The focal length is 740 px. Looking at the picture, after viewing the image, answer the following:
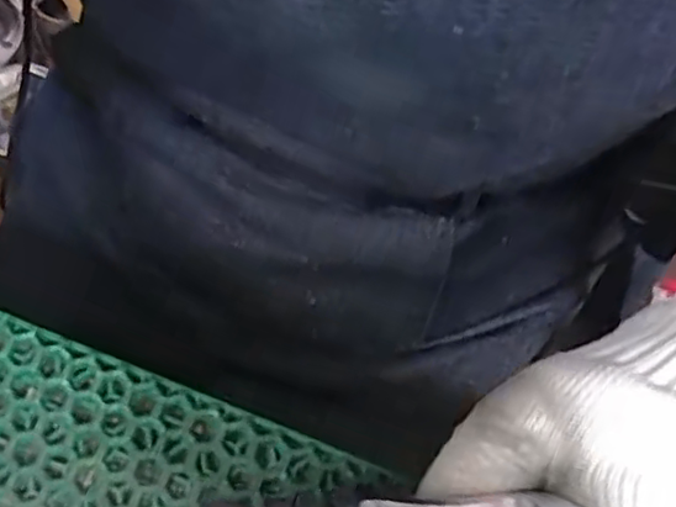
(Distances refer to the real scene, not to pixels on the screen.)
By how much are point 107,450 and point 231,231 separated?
141 millimetres

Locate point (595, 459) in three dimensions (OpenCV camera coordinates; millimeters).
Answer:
(60, 49, 178)

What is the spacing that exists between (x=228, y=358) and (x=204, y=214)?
0.325ft

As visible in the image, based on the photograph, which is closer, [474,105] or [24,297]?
[474,105]

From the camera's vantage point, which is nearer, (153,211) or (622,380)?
(622,380)

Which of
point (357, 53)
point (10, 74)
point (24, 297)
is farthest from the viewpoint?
point (10, 74)

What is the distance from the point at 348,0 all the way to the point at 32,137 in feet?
1.092

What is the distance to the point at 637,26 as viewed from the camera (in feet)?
0.688

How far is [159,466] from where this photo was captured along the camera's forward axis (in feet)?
0.783

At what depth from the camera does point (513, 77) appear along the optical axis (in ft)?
0.731

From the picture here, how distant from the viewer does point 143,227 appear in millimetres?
387

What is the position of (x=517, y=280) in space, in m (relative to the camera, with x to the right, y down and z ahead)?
(0.086, 0.016, 0.382)

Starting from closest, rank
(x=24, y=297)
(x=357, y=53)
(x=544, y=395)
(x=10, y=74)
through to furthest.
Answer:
(x=544, y=395) < (x=357, y=53) < (x=24, y=297) < (x=10, y=74)

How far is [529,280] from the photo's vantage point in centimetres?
38.7

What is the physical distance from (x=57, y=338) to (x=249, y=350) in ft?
0.542

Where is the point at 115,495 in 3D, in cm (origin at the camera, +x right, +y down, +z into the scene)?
(-7.6, 8.2, 23.4)

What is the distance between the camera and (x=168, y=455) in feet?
0.790

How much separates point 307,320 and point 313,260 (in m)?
0.047

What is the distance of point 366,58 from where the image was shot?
0.739 ft

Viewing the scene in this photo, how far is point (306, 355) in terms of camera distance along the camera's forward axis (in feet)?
1.330

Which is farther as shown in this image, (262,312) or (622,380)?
(262,312)

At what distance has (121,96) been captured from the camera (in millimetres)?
359

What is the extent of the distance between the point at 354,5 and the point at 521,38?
1.74 inches
